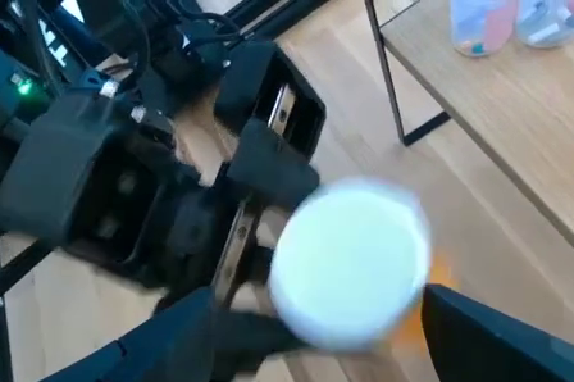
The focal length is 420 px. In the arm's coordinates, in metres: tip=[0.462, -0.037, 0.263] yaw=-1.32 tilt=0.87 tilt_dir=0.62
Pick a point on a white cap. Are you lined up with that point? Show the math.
White cap: at (351, 254)
Spot straight below the gripper: (327, 305)
Offset right in the image ≈ 0.008 m
Offset up in the image ≈ 0.014 m
Image right, in the arm's axes = (cos(yaw), sin(yaw)) = (cos(-1.32), sin(-1.32)) = (0.248, -0.969)
Image up, in the arm's axes = (-sin(yaw), cos(yaw)) = (0.969, 0.248)
Move = offset right × image right + offset up × image up = 0.008 × (0.248, -0.969) + 0.014 × (0.969, 0.248) = (0.016, -0.004) m
Goal = tip + move = (0.462, -0.037) + (0.016, -0.004) = (0.478, -0.041) m
Distance to move = √(0.016² + (-0.004)²) = 0.016 m
Lined up (within 0.02 m)? 0.016 < 0.02, so yes
